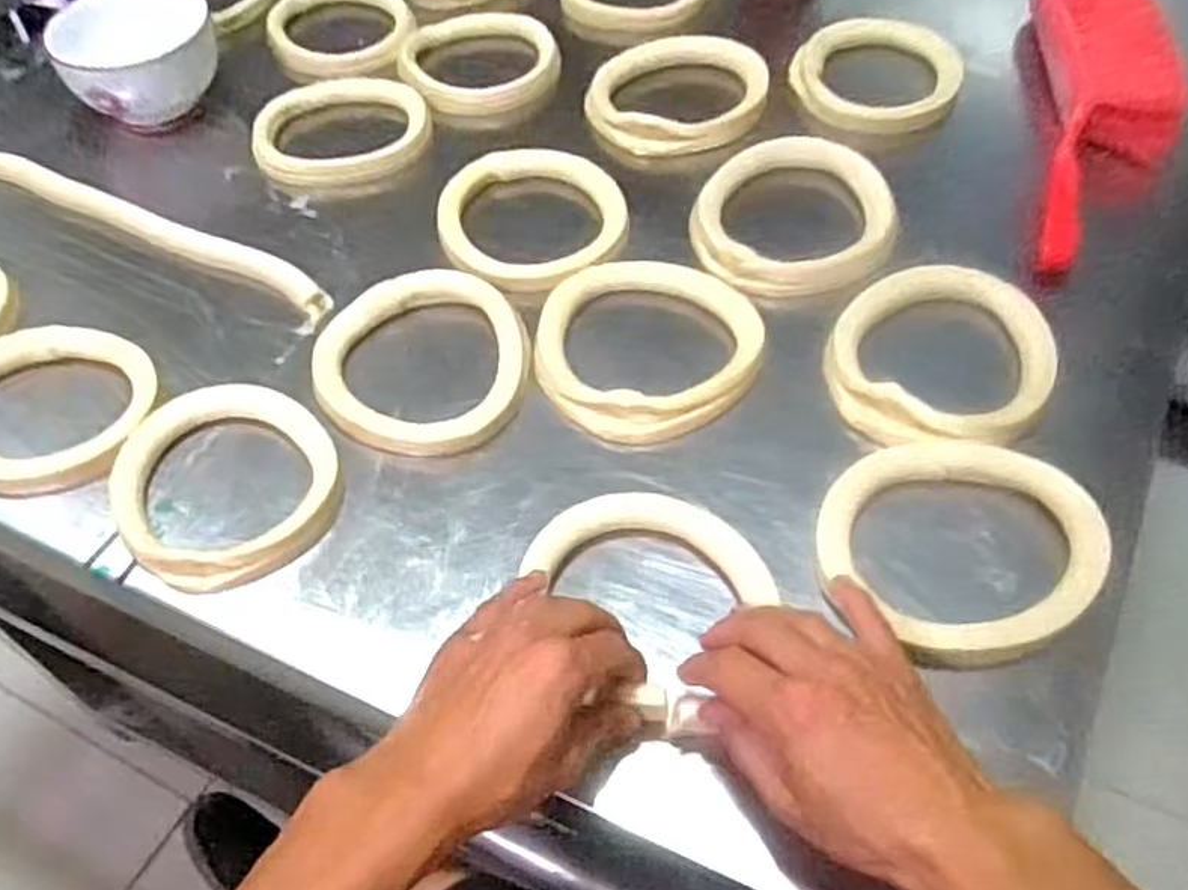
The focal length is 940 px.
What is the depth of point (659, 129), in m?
0.784
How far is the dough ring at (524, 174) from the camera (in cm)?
71.0
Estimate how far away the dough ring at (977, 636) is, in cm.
52.4
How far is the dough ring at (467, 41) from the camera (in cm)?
84.3
